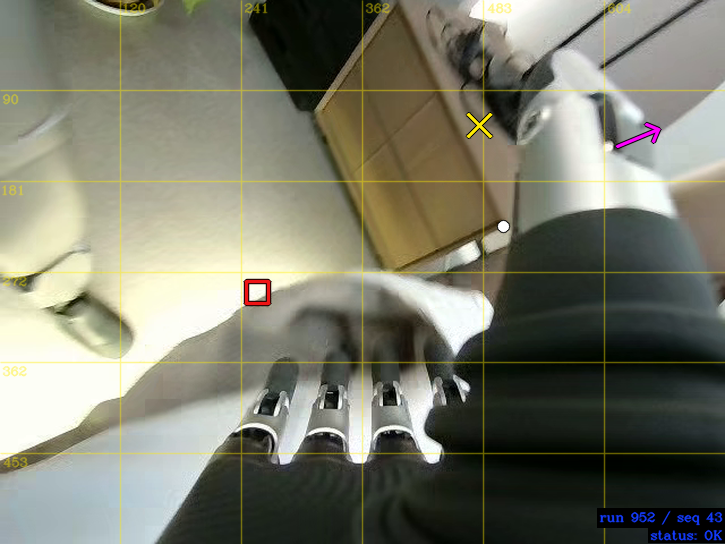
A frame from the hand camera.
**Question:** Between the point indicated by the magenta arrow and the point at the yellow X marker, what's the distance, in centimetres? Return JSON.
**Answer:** {"estimate_cm": 42.4}

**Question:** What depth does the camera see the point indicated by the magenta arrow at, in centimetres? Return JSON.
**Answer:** {"estimate_cm": 75.4}

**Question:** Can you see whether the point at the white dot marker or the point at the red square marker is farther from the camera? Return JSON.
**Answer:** {"estimate": "point at the red square marker"}

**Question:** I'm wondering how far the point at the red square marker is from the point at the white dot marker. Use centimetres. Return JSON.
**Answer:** {"estimate_cm": 48.2}

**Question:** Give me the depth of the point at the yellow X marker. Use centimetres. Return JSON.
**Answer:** {"estimate_cm": 65.6}

